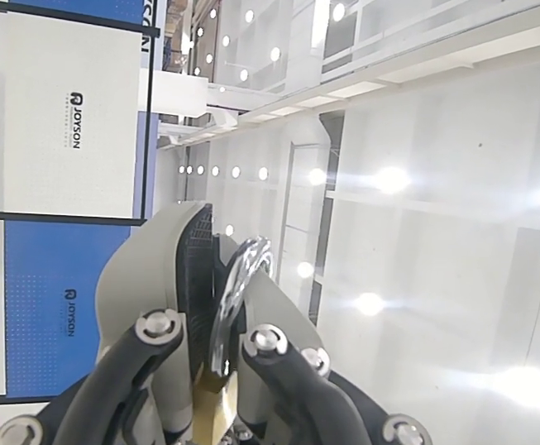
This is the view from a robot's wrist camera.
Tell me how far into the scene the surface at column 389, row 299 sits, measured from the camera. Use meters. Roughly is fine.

Approximately 6.50 m.

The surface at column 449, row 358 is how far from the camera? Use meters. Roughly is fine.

It's 5.68 m away.

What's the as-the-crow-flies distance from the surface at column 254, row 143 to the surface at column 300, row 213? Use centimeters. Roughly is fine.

215 cm or so.

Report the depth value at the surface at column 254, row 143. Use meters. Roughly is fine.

Roughly 9.30 m from the viewpoint.

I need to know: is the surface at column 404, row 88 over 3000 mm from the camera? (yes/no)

Yes.

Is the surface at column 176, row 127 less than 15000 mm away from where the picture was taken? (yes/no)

Yes.

